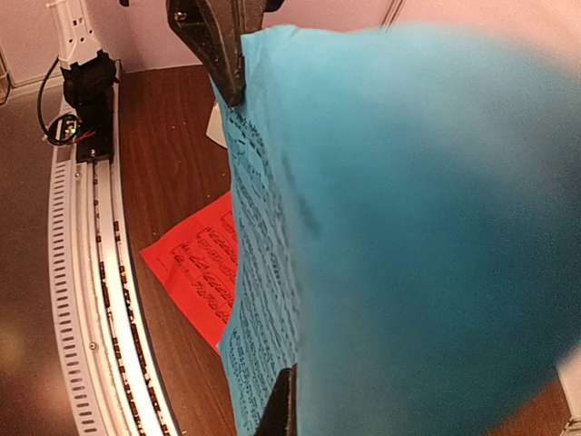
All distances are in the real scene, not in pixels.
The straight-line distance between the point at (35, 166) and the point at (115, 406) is 16.2in.
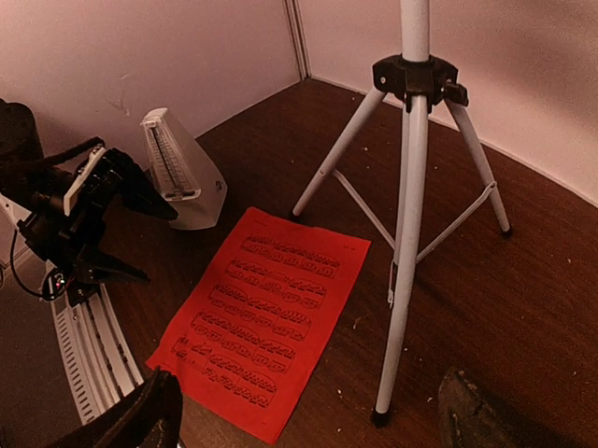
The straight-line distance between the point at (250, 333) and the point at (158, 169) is 11.3in.
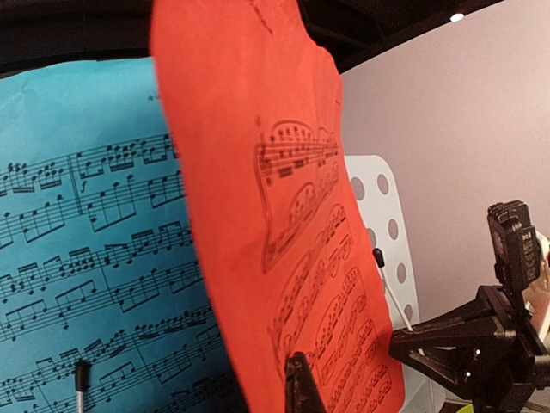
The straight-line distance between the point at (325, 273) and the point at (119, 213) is 4.4in.
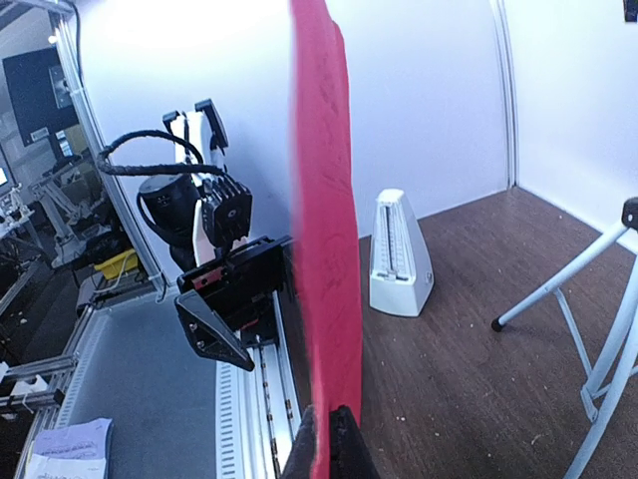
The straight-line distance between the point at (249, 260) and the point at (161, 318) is 20.8in.
